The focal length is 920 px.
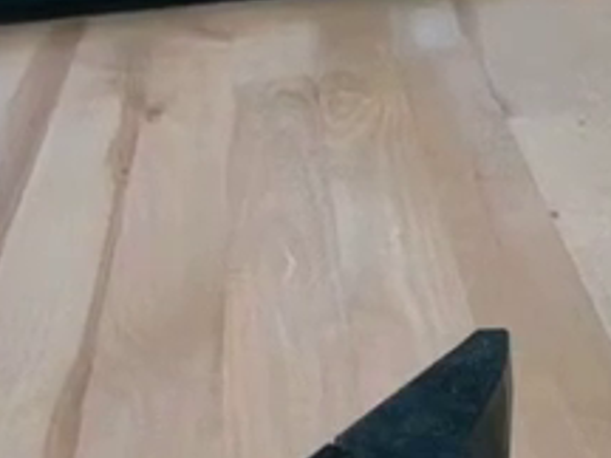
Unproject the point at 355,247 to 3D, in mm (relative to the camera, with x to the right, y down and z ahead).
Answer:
(23, 8, 399)

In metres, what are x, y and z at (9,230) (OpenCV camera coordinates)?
(-0.124, 0.000, 0.450)

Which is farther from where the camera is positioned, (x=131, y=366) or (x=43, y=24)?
(x=43, y=24)

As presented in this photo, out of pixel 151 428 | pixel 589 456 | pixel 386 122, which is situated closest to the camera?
pixel 589 456

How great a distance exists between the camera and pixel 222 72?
558mm

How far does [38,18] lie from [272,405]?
0.408 meters

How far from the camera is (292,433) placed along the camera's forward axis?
0.319m

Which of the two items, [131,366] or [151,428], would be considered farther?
[131,366]

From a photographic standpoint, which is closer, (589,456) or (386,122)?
(589,456)

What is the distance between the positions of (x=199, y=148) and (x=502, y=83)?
16.4cm

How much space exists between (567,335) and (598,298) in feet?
0.081

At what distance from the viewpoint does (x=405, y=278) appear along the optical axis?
14.86 inches

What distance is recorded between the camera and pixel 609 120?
45.7 centimetres

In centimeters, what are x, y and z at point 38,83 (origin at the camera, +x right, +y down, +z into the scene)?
(-14.4, -8.3, 57.4)

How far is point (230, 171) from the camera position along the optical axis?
466 mm

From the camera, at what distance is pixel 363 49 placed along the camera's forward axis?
0.562m

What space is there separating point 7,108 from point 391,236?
9.91 inches

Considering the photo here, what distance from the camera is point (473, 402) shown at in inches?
3.23

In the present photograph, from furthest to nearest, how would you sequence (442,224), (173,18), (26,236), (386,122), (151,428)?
1. (173,18)
2. (386,122)
3. (26,236)
4. (442,224)
5. (151,428)

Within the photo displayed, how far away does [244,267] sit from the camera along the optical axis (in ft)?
1.311

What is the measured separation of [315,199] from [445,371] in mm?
345

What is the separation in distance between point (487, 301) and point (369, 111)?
6.73 inches

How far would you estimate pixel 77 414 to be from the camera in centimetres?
34.6
